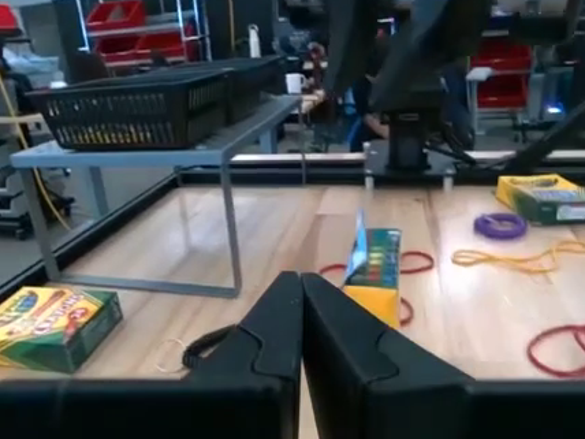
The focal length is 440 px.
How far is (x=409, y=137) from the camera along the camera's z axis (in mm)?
636

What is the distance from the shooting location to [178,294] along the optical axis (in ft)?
1.345

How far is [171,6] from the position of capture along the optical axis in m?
4.232

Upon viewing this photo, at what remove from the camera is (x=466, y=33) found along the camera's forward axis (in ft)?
0.810

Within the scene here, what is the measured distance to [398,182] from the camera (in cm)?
64.7

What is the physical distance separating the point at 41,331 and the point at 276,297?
0.301 meters

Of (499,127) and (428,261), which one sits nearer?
(428,261)

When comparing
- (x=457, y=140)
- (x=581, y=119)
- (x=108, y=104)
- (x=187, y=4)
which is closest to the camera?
(x=108, y=104)

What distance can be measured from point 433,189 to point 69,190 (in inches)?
119.71

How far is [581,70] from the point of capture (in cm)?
317.1

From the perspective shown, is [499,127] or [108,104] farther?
[499,127]

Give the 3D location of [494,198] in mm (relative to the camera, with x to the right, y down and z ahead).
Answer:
(255, -26, 582)

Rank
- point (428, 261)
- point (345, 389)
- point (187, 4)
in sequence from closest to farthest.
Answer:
point (345, 389), point (428, 261), point (187, 4)

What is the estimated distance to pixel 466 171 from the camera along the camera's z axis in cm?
63.2

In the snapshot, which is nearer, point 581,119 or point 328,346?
point 328,346

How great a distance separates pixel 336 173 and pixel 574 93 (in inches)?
129.07

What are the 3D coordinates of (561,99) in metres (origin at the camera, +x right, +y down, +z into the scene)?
(1.979, -0.890, 3.405)

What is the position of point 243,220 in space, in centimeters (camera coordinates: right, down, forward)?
(-6.3, 0.2, 56.7)

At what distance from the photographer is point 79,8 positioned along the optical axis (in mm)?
4204

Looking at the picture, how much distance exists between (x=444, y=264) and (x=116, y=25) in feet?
15.146

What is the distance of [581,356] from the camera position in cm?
30.9

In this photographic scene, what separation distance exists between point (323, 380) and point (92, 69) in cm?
281.9

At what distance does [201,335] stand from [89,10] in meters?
4.879
